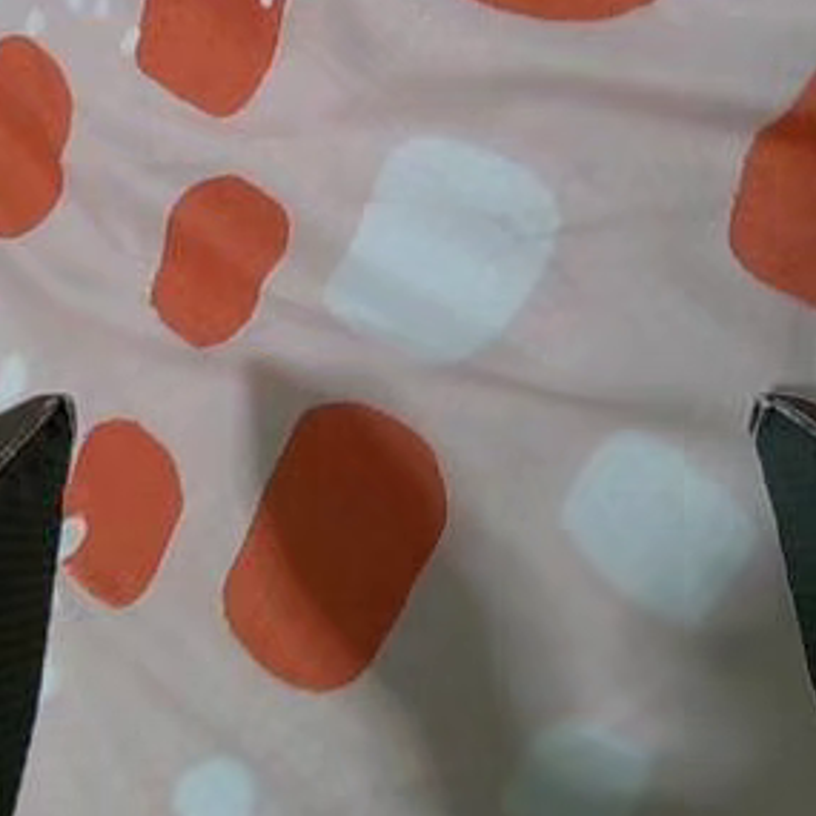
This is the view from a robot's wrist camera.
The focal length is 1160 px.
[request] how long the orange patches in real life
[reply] close to 3.6 cm
